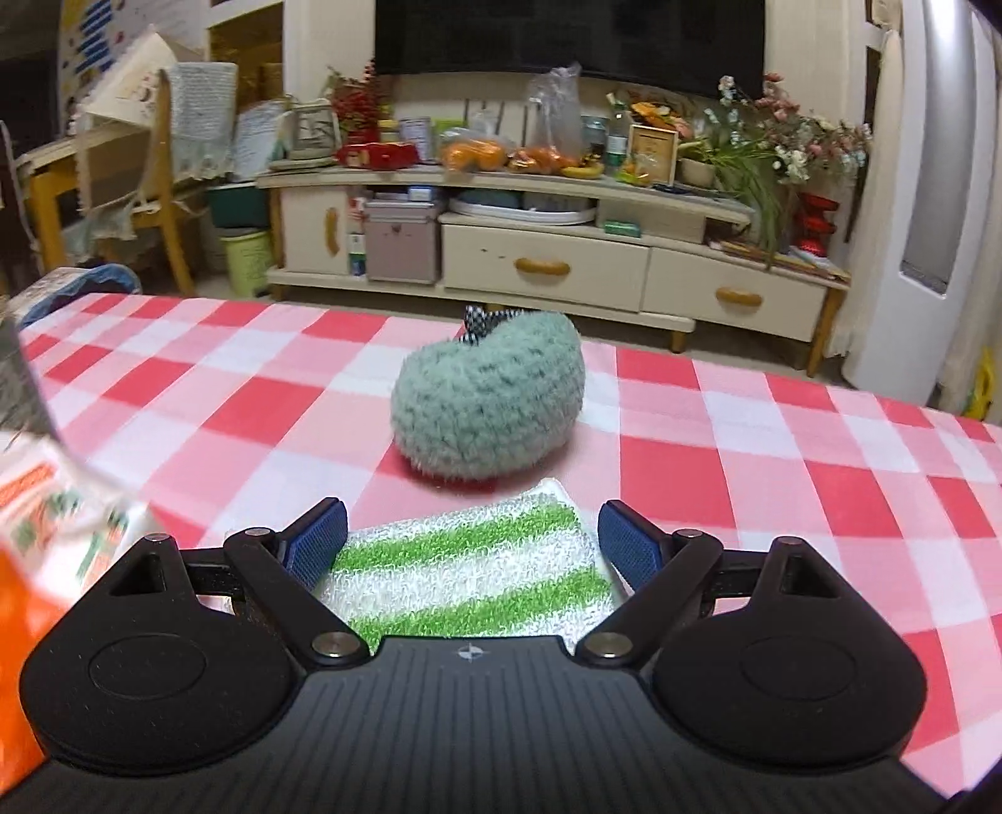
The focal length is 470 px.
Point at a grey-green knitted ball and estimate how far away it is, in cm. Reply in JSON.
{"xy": [481, 411], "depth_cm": 17.0}
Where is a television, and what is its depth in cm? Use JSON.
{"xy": [680, 46], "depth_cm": 90.3}
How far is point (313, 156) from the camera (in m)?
1.168
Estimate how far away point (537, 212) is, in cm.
105.8
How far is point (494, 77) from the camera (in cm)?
111.5
